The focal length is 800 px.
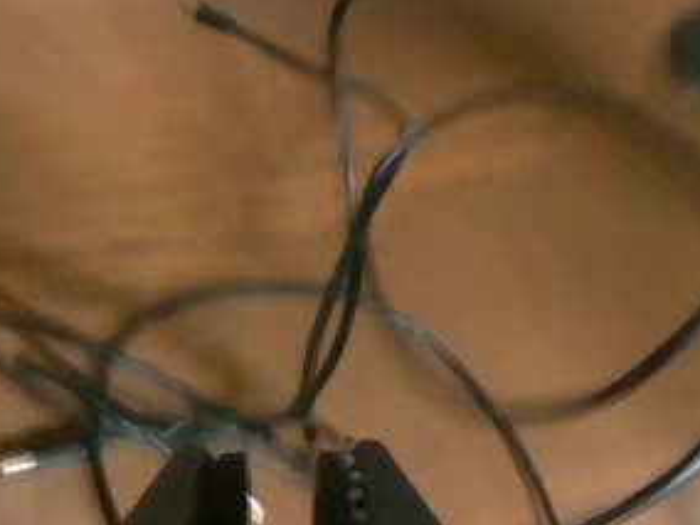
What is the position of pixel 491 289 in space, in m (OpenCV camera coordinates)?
(0.076, 0.014, 0.448)

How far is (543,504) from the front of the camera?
419mm

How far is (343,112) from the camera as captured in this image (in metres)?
0.44

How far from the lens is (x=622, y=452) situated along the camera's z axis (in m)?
0.45

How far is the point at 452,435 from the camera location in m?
0.41

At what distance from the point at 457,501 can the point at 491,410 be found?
2.00 inches

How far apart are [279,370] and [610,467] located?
0.19 m

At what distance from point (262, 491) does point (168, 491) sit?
285 mm

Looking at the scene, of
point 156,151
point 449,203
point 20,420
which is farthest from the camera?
point 449,203

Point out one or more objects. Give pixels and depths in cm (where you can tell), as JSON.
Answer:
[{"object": "thin white cord", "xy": [255, 504]}, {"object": "small metal plug", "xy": [11, 464], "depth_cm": 31.0}]

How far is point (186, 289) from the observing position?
1.203 ft

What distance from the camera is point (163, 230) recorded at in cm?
37.1

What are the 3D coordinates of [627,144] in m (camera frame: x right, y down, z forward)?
(0.180, -0.078, 0.537)

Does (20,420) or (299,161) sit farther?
(299,161)

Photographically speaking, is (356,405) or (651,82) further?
(651,82)

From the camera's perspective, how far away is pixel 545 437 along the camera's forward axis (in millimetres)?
432

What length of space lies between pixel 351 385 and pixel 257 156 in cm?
12.4

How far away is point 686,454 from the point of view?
47.3cm
